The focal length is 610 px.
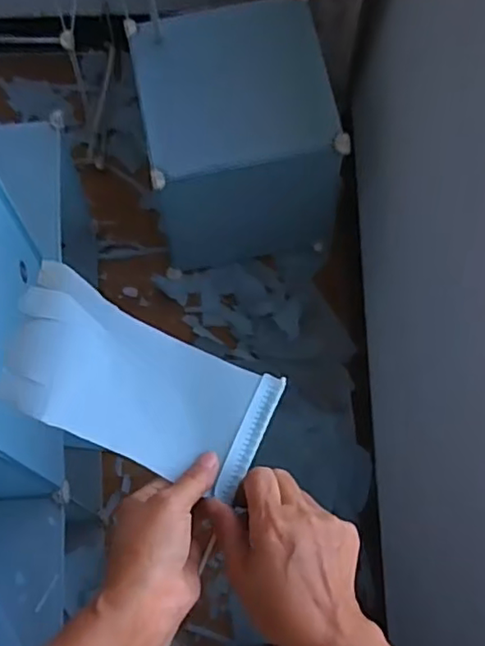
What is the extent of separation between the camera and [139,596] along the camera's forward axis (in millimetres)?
321

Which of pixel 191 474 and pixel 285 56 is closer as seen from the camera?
pixel 191 474

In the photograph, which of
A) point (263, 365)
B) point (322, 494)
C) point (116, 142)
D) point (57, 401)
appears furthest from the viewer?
point (116, 142)

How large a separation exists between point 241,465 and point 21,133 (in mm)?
937

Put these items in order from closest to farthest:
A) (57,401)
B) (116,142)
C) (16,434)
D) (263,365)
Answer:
(57,401) < (16,434) < (263,365) < (116,142)

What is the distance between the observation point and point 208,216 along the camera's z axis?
4.398 ft

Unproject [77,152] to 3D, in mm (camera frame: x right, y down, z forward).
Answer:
(-415, -413, 1600)

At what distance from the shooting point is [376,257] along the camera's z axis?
1.305 m

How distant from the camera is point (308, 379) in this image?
142.2 cm

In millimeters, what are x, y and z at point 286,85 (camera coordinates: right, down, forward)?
(81, -442, 1275)

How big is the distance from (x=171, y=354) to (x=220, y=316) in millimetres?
1040

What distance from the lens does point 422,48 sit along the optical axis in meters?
1.063

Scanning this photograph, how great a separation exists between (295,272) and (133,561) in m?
1.221

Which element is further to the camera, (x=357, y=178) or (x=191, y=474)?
(x=357, y=178)

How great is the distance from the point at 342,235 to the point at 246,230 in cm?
23.6

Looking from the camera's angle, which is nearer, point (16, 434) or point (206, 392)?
point (206, 392)

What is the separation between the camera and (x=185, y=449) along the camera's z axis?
0.401 meters

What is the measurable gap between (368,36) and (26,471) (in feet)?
3.554

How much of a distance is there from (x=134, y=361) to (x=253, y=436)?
0.315 feet

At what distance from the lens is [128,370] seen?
1.327ft

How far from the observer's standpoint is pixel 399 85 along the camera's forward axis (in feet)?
3.925

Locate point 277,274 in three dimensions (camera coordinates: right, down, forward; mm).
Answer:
(82, -109, 1523)

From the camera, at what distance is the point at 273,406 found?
16.58 inches
